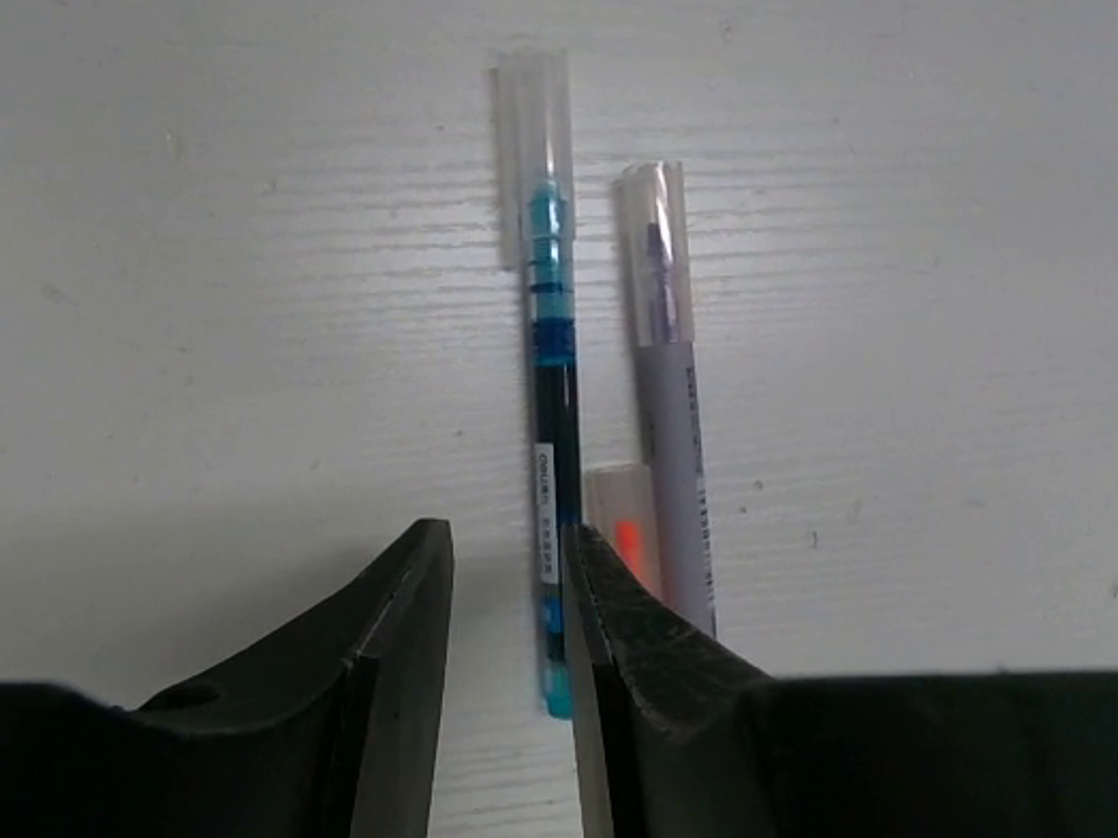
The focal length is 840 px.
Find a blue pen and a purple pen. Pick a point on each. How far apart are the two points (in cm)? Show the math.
Blue pen: at (546, 439), depth ≈ 17.7 cm
Purple pen: at (670, 405), depth ≈ 17.9 cm
Difference across the image ≈ 2.8 cm
Depth difference = 17.9 - 17.7 = 0.2 cm
Total distance = √(difference across the image² + depth difference²) = √(2.8² + 0.2²) = 2.8 cm
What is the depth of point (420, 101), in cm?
17.6
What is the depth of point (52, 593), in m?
0.168
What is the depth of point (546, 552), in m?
0.179
